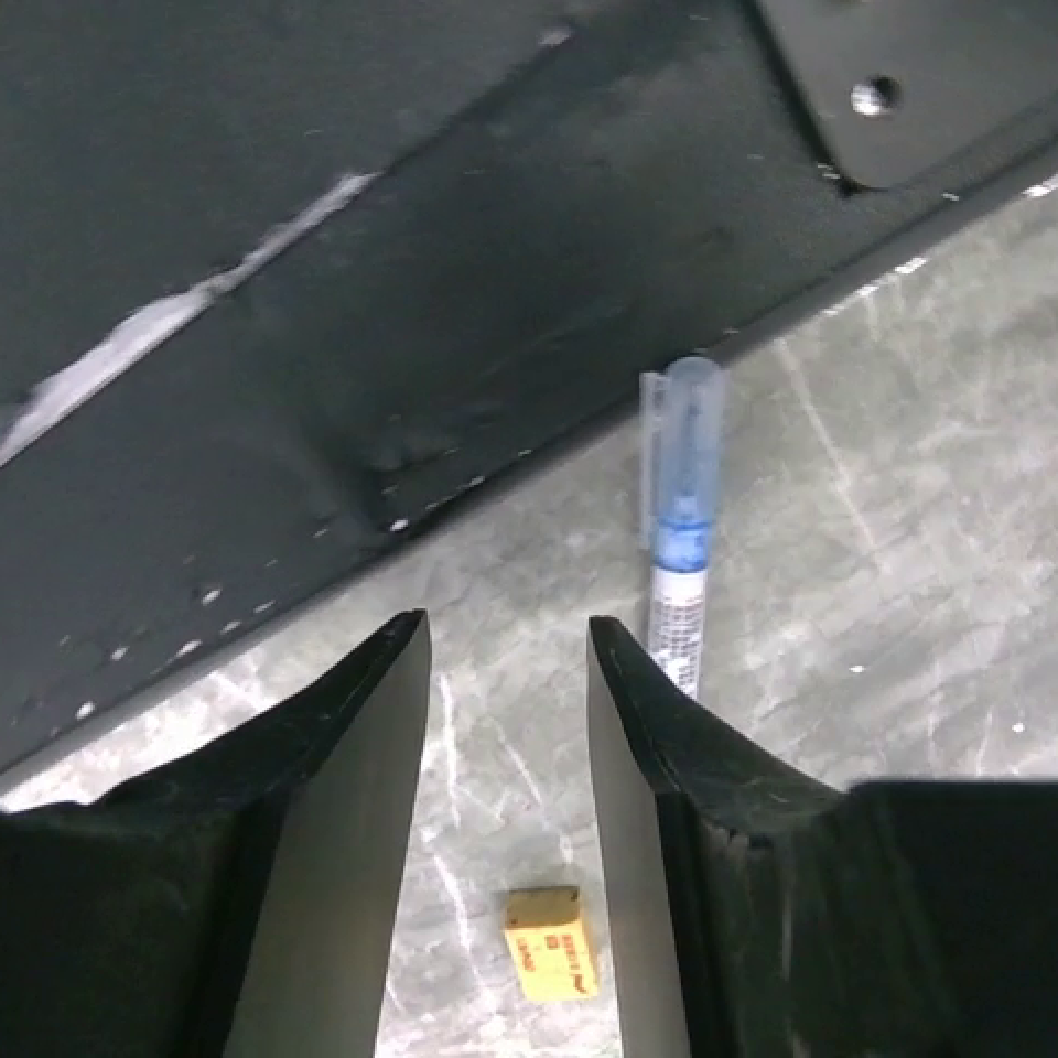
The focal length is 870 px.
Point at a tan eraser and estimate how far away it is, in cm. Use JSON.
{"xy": [552, 944], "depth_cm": 23.8}
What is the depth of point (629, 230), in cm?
15.6
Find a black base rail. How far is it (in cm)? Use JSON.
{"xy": [254, 331], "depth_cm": 16.9}
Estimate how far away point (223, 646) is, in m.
0.211
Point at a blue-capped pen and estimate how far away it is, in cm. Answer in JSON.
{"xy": [679, 519], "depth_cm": 17.5}
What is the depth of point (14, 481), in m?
0.188
